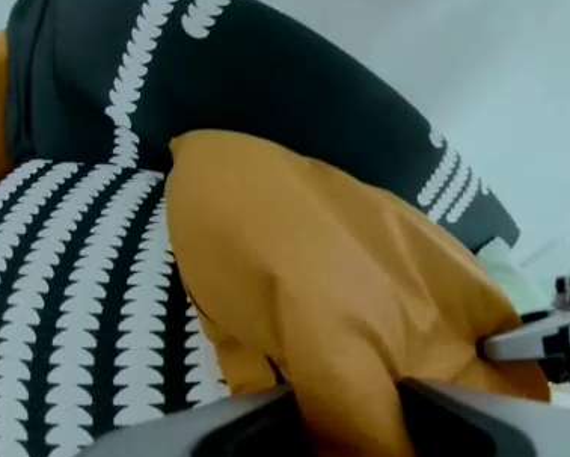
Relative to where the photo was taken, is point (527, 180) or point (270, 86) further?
point (527, 180)

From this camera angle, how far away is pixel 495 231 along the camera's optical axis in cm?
64.1

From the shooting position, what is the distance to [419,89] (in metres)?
0.413

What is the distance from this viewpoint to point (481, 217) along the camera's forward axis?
585mm

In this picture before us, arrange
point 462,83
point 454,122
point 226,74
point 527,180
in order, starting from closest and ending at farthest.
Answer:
1. point 226,74
2. point 462,83
3. point 454,122
4. point 527,180

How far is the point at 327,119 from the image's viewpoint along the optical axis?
0.384m

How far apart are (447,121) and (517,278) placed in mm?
543

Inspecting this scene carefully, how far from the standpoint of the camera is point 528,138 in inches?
17.06

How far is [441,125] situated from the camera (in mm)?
465

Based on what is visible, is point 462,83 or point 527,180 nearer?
point 462,83

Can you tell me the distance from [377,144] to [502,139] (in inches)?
17.24

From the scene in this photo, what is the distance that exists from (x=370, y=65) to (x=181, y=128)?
35.6cm

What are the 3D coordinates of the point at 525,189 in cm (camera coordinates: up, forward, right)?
(19.9, 56.4, 88.0)

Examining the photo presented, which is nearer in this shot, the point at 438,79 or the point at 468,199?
the point at 438,79

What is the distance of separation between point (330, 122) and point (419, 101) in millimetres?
241

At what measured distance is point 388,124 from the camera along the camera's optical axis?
41.4cm

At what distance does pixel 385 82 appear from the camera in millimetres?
391

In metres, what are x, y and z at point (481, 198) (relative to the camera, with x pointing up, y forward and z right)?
(0.122, 0.547, 0.600)

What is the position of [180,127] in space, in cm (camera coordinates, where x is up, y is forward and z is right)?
(15.4, 34.6, -16.3)

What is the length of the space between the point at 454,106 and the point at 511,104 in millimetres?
189

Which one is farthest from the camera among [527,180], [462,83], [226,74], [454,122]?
[527,180]

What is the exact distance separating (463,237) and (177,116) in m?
0.822

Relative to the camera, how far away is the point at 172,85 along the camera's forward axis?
0.316 metres
